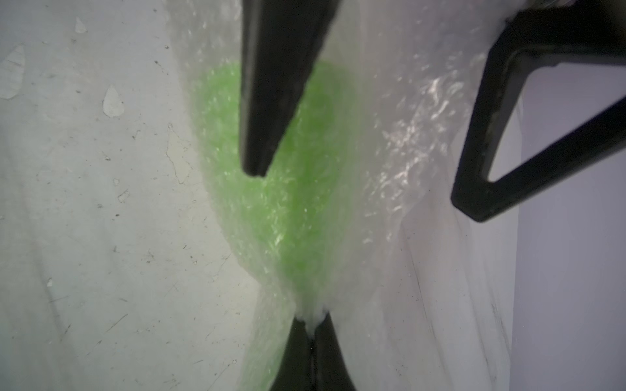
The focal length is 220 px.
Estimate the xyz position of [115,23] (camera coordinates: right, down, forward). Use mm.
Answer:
(-127, -103, 144)

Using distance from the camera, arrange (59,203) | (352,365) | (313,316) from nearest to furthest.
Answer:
1. (313,316)
2. (59,203)
3. (352,365)

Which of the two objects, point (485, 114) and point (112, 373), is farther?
point (112, 373)

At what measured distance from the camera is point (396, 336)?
0.255m

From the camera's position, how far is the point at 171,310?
15.5 centimetres

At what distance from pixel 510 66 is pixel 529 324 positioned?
496 mm

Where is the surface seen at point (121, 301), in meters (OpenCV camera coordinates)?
(-0.122, 0.067, 0.142)

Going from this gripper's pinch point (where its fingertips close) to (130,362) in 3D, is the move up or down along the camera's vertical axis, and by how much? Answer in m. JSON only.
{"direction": "down", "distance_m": 0.055}

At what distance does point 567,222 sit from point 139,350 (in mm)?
592

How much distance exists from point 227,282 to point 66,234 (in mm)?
100

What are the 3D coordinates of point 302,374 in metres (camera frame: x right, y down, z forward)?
(-0.002, 0.047, 0.060)

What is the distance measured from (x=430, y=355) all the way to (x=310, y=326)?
301mm

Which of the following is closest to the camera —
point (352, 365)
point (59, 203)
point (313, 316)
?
point (313, 316)

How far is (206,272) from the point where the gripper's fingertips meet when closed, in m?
0.106

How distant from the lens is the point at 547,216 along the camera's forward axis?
1.276 feet

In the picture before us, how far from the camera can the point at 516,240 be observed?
0.402m

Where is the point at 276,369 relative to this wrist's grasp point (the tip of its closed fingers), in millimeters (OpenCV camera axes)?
(-28, 89, 88)

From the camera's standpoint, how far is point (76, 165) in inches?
5.27

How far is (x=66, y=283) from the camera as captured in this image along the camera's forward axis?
5.16 inches

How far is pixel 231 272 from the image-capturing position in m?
0.174

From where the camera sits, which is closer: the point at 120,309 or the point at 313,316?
the point at 313,316

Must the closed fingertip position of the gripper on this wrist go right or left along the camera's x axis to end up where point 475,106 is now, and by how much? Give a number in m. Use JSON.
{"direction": "right", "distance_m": 0.076}

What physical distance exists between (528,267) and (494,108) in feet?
1.542

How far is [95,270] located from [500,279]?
0.524 metres

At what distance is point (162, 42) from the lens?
0.156 m

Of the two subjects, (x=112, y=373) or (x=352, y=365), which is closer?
(x=112, y=373)

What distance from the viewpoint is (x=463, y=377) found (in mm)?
316
